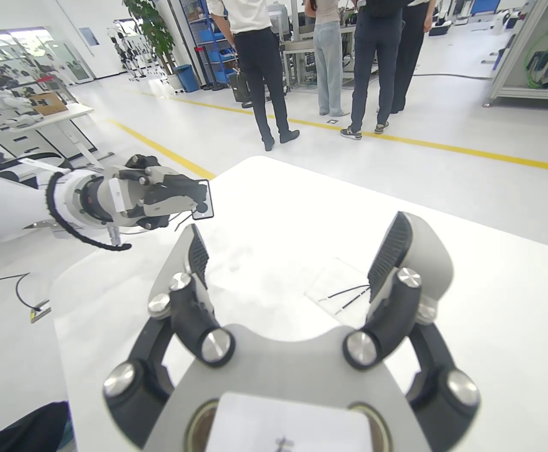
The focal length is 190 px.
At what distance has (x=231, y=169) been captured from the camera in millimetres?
648

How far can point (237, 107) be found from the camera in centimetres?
353.1

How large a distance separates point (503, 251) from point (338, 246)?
0.270 meters

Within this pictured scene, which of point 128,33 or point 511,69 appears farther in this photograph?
point 128,33

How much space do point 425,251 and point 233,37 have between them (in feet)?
6.979

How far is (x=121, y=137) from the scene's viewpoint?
3.074 meters

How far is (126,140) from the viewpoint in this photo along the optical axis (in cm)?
294.3

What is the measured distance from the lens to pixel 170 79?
4.617m

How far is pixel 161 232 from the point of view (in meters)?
0.465

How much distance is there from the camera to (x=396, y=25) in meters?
1.504

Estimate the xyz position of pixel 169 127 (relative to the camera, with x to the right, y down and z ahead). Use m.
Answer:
(-2.002, -1.390, 3.151)

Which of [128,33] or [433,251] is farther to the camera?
[128,33]

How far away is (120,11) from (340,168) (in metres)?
7.329

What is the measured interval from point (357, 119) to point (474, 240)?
194.4cm

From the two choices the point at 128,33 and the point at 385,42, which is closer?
the point at 385,42

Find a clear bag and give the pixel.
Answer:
[338,275]

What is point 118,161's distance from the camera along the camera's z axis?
244.2 cm

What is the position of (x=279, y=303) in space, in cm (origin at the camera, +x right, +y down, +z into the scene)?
(-1.8, 15.0, 30.8)
